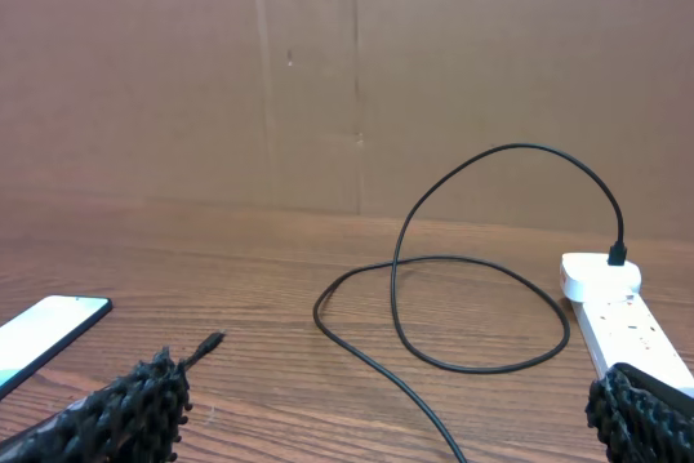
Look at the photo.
> What's the z-distance of the phone at x=36, y=334 from the camera?
A. 616 mm
B. 380 mm
B. 380 mm
> Tell me if the phone at x=36, y=334 is further right than the fingers.
A. Yes
B. No
B. No
